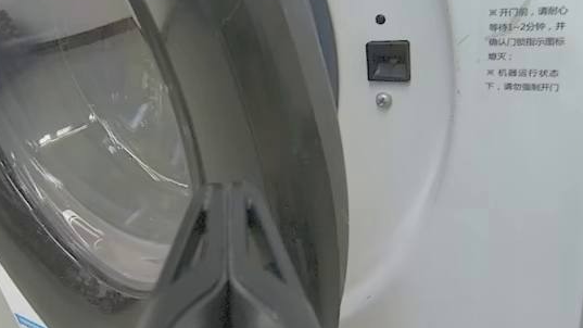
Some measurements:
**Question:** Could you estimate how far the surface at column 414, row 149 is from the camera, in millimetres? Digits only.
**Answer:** 302

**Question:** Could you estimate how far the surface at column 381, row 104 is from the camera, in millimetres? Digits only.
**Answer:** 298

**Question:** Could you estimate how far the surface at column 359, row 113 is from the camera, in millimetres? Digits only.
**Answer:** 308

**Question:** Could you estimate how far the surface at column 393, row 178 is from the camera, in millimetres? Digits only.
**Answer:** 318

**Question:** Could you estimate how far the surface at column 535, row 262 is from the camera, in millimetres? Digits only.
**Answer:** 291

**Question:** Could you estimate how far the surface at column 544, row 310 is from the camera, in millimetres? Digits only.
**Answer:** 304

